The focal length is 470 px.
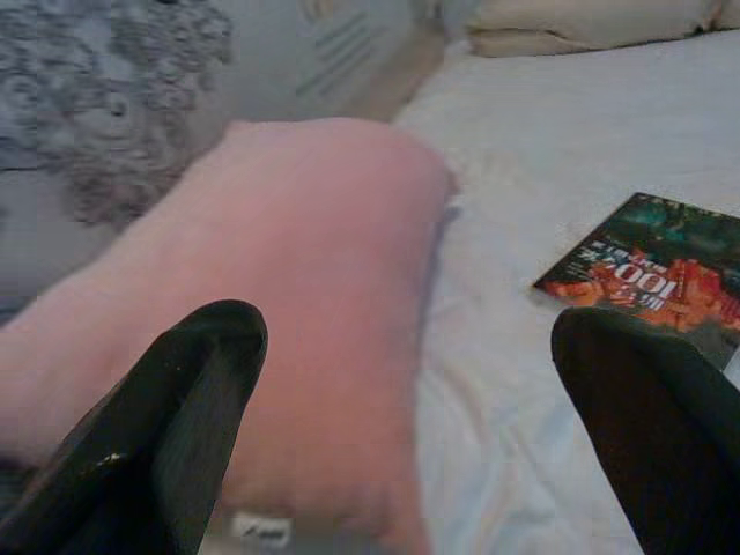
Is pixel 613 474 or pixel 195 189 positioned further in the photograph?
pixel 195 189

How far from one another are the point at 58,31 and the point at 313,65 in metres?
0.393

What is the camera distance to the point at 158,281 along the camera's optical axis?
0.271 meters

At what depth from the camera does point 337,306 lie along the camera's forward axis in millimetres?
276

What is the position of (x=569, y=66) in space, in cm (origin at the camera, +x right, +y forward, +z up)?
(38.5, 92.3, 41.5)

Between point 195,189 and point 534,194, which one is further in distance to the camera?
point 534,194

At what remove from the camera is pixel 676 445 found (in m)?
0.065

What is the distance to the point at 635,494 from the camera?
0.249ft

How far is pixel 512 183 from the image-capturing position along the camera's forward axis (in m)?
0.593

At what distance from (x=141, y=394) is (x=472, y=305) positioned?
37.4 cm

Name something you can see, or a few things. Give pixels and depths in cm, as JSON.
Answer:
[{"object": "book", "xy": [653, 272], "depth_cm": 40.7}, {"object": "pillow", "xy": [302, 301], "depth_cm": 27.0}]

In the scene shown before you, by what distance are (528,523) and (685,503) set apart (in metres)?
0.252

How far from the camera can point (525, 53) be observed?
103.7 cm

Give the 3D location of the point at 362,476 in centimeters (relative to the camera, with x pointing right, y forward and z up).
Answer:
(-0.6, 24.2, -10.2)

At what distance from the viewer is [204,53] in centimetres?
49.4

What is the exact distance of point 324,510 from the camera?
0.244 metres

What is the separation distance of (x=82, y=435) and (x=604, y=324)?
0.084 metres

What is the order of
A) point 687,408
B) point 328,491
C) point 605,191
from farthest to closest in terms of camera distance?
point 605,191
point 328,491
point 687,408
